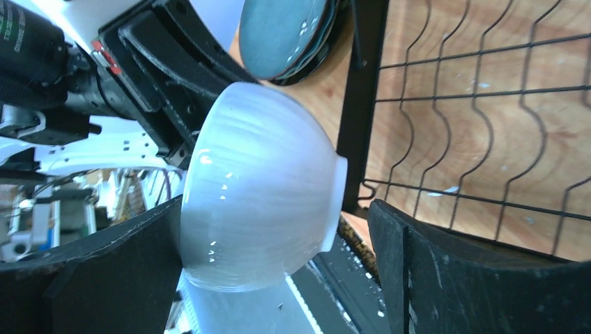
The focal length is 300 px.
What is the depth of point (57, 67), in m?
0.20
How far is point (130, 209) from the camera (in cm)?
129.0
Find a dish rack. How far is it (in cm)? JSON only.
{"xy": [464, 133], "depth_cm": 28.5}
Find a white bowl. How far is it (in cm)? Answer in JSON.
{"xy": [267, 173], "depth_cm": 12.1}
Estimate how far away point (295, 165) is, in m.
0.13
